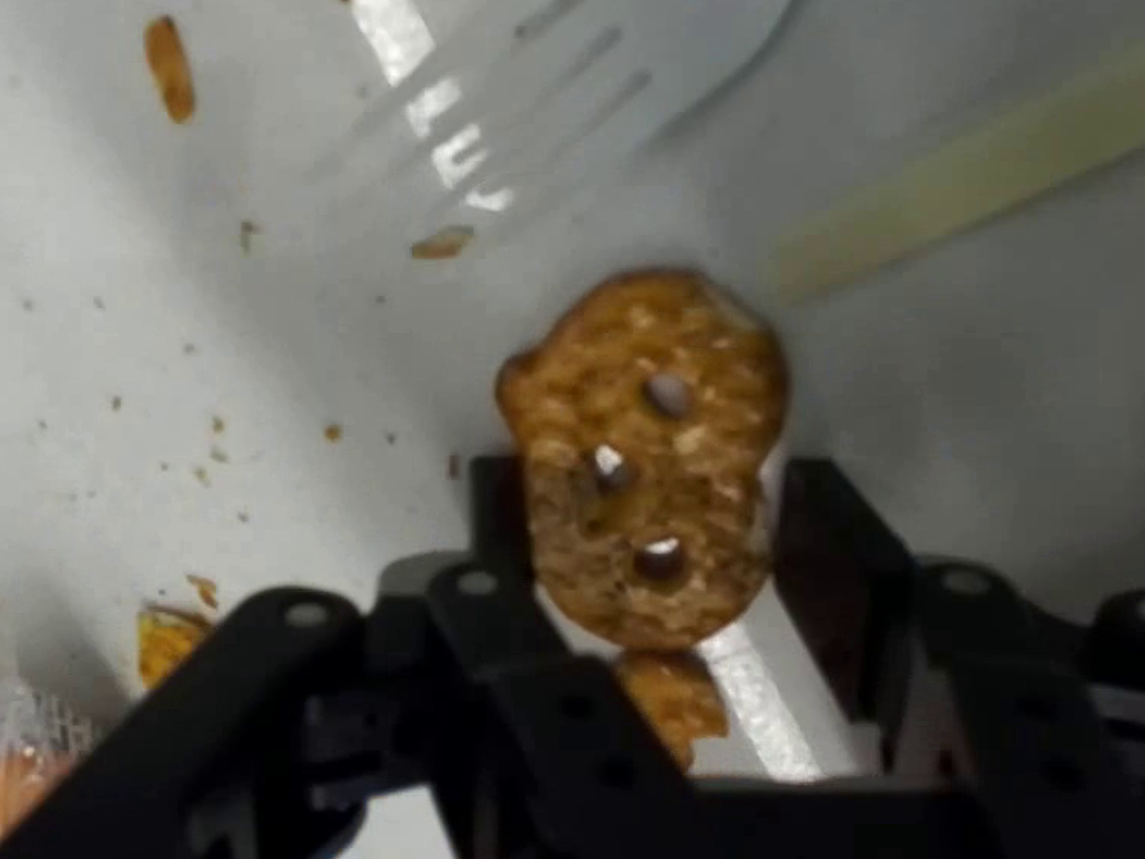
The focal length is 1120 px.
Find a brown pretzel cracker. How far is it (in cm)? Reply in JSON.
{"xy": [661, 441], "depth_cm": 15.8}
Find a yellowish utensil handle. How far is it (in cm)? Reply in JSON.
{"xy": [1096, 121], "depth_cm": 14.3}
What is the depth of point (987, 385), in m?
0.16
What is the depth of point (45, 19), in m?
0.15
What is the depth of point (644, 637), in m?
0.17
